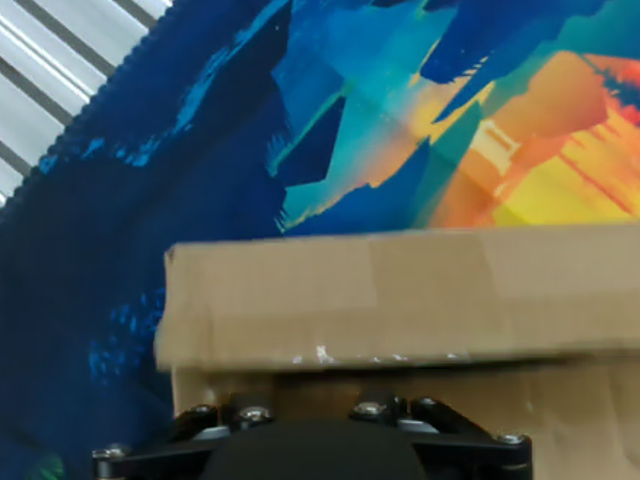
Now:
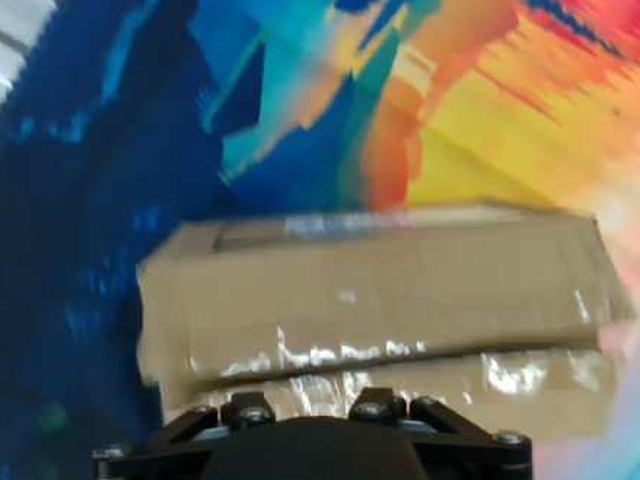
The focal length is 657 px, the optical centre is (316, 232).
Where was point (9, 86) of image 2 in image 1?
[86, 101]
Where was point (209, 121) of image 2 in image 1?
[275, 166]
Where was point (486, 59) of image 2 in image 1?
[570, 146]
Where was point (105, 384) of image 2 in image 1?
[114, 430]
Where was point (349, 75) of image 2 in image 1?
[425, 141]
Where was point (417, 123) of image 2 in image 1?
[493, 200]
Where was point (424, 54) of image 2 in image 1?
[506, 132]
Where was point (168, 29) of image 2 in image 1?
[252, 72]
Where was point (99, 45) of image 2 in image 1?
[182, 78]
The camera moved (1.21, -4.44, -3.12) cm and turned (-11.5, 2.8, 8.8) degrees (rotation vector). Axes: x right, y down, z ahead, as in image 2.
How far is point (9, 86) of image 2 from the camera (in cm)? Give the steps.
Same point in image 1: (86, 101)
Lens distortion: small
Without the rotation = (86, 101) rotated by (11.5, -2.8, -8.8) degrees = (5, -4)
Shift in y = -4 - 86 = -90 px
Pixels from centre = -4 - 232 = -236 px
Depth = (focal length * move down - pixels from centre * move ahead) / shift = (657 * (-4.44) - (-236) * (-3.12)) / (-90) = (-2917.08 - 736.32) / (-90) = -3653.4 / (-90) = 40.6 cm
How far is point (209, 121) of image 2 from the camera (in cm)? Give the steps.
Same point in image 1: (275, 166)
Lens distortion: small
Without the rotation = (275, 166) rotated by (11.5, -2.8, -8.8) degrees = (220, 38)
Shift in y = 38 - 121 = -83 px
Pixels from centre = 38 - 232 = -194 px
Depth = (focal length * move down - pixels from centre * move ahead) / shift = (657 * (-4.44) - (-194) * (-3.12)) / (-83) = (-2917.08 - 605.28) / (-83) = -3522.36 / (-83) = 42.4 cm
